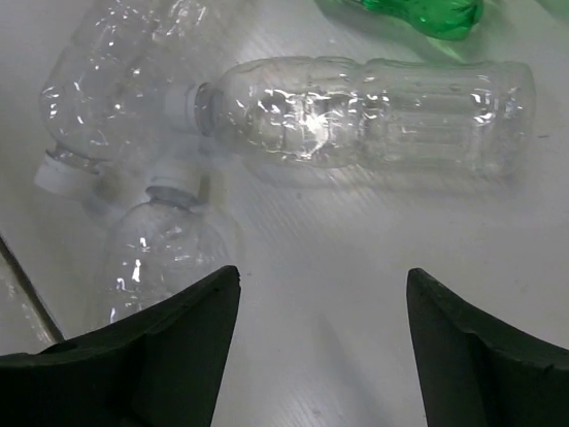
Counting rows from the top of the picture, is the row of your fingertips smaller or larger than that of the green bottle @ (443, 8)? The row number is larger for the fingertips.
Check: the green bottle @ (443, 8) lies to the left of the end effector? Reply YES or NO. NO
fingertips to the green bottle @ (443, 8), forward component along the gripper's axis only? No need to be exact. Around 0.16 meters forward.
